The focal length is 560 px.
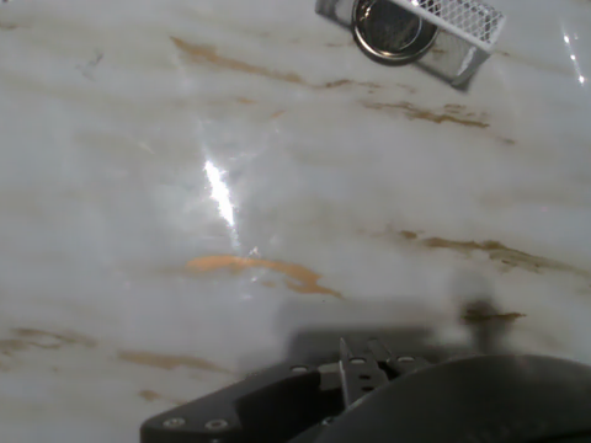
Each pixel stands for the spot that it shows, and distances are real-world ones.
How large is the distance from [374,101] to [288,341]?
178 mm

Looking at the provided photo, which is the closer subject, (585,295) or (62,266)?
(62,266)

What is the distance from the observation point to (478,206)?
0.397 meters

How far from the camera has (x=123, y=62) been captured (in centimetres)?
38.4

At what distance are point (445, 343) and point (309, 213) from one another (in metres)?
0.129

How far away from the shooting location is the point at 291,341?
0.381 m

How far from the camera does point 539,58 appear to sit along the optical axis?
16.02 inches

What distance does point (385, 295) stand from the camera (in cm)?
38.8

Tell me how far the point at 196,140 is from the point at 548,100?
0.250 m

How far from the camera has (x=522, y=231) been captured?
0.399 m

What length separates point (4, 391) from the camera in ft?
1.189

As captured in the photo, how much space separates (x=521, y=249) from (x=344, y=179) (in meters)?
0.133

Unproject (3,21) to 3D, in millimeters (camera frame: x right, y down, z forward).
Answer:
(-203, -139, 379)

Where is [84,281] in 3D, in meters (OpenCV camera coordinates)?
(-0.143, 0.041, 0.372)

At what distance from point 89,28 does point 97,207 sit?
12.5 cm

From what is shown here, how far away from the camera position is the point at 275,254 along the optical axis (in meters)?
0.384

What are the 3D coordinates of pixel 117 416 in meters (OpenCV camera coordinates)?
(-0.119, 0.130, 0.367)

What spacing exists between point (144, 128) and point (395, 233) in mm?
189

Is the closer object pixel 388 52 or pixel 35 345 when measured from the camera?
pixel 35 345

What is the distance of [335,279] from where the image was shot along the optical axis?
386 mm
